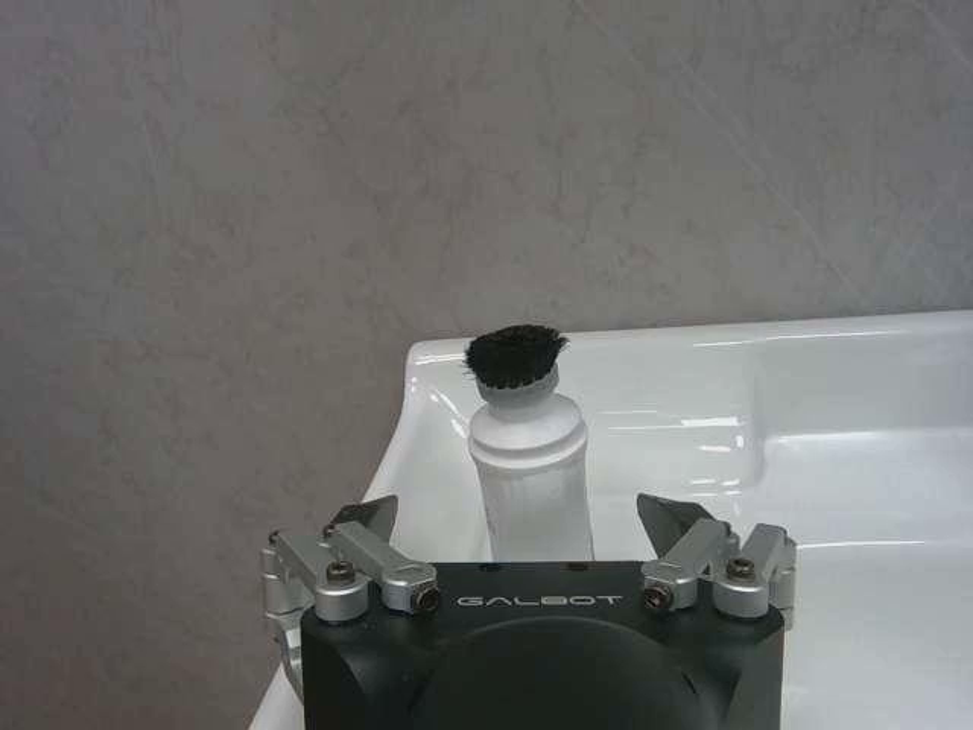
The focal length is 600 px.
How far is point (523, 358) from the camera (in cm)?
17.6
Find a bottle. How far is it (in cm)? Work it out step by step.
Position in the image: (528, 434)
Opposite edges: (469, 447), (585, 441)
Span in pixels = √((585 - 469)² + (447 - 441)²) = 116 px
Actual span ≈ 3.7 cm
Distance = focal length · actual span / span in pixels = 600 · 3.7 / 116 = 19.1 cm
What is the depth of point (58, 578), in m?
0.565
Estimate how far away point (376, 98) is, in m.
0.341
